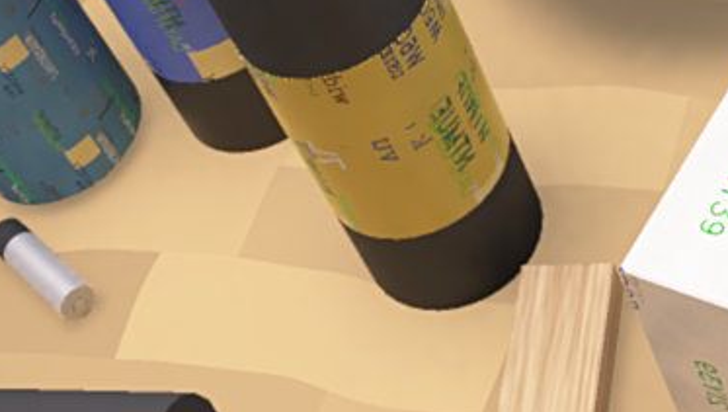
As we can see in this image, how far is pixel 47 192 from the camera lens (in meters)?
0.629

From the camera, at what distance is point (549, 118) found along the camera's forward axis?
586 mm

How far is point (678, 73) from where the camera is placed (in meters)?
0.578

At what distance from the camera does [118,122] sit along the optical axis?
0.629 meters

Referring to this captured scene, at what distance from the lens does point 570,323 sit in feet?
1.696

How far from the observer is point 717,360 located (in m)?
0.457

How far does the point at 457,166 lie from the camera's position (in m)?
0.508

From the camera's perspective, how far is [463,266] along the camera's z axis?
1.761 ft
